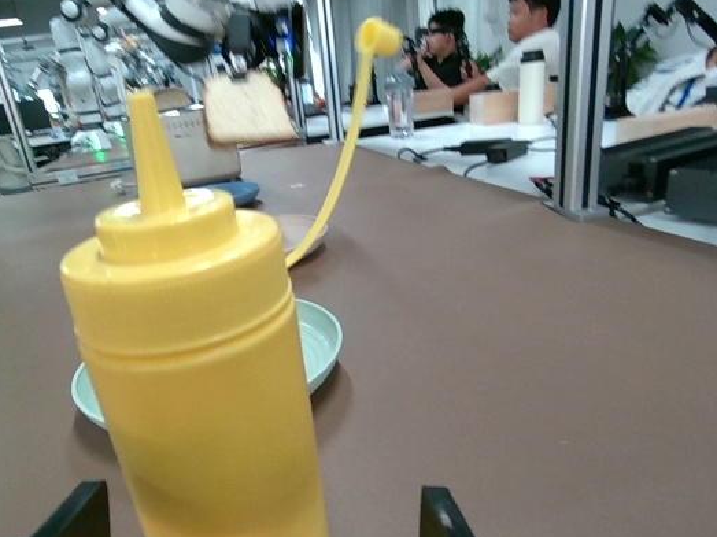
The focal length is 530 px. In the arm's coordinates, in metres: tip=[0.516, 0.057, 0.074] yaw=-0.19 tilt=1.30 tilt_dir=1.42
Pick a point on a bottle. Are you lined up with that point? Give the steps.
Bottle: at (206, 426)
Going straight down, the gripper lands at: (270, 498)
Error right in the image ≈ -0.007 m
Error up in the image ≈ -0.021 m (measured in the arm's xy plane; from this camera angle, the point appears above the landing spot)
Image right, in the arm's axes = (cos(yaw), sin(yaw)) = (cos(-0.19), sin(-0.19)) = (0.982, -0.189)
Image up, in the arm's axes = (-sin(yaw), cos(yaw)) = (0.189, 0.982)
Move = error right · image right + error up · image up = -0.007 · (0.982, -0.189) + (-0.021) · (0.189, 0.982) = (-0.011, -0.019) m
Goal = tip + move = (0.516, 0.057) + (-0.011, -0.019) = (0.505, 0.038) m
Distance to move = √((-0.011)² + (-0.019)²) = 0.022 m
Lined up (within 0.02 m)? 0.022 ≥ 0.02, so no
